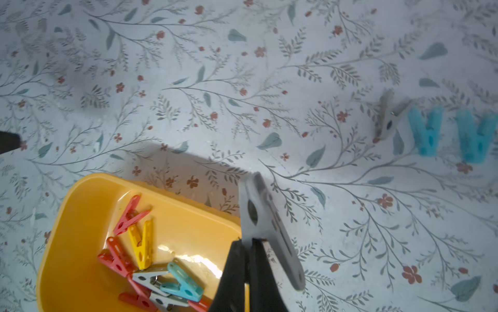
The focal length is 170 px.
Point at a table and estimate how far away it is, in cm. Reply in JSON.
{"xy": [188, 81], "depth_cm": 27.2}
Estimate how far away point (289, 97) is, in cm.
24.1
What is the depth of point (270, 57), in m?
0.25
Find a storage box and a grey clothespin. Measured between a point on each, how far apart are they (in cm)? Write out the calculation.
Storage box: at (80, 205), depth ≈ 21.7 cm
Grey clothespin: at (265, 227), depth ≈ 8.3 cm
Difference across the image ≈ 21.8 cm
Depth difference = 21.7 - 8.3 = 13.4 cm
Total distance = √(difference across the image² + depth difference²) = √(21.8² + 13.4²) = 25.6 cm
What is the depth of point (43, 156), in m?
0.30
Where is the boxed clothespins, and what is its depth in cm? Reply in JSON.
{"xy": [143, 259], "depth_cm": 23.0}
